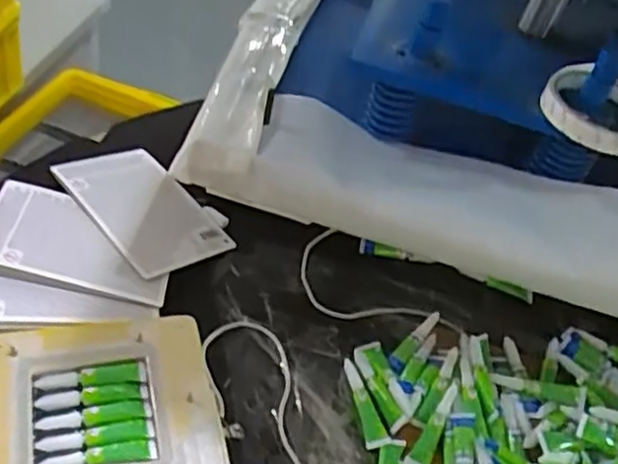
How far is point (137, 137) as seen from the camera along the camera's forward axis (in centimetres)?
77.4

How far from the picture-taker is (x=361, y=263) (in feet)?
2.295

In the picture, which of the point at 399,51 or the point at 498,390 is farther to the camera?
the point at 498,390

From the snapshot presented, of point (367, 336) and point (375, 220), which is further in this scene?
point (367, 336)

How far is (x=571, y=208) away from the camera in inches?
21.52

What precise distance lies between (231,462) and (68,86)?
81.5 centimetres

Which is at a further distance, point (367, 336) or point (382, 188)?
point (367, 336)

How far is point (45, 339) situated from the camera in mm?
531

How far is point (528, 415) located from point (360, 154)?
27.2 cm

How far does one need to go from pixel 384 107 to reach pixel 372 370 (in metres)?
0.228

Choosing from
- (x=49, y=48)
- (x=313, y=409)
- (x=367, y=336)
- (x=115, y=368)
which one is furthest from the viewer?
(x=49, y=48)

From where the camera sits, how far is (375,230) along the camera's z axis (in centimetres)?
56.0

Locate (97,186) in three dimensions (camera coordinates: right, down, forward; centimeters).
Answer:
(-21.0, -4.5, 66.6)

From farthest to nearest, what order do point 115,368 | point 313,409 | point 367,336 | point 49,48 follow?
point 49,48 → point 367,336 → point 313,409 → point 115,368

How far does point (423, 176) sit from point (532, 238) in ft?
0.320

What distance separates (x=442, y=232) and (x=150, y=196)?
0.306 meters

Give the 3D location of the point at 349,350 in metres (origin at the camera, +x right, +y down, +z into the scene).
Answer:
(0.037, 0.108, 0.627)

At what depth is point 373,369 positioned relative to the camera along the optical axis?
1.989 feet

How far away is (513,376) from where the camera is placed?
61.7 cm

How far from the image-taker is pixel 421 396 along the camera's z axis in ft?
1.943

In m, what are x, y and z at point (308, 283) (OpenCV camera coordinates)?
(-0.001, 0.051, 0.669)

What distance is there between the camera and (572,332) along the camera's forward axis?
0.679m
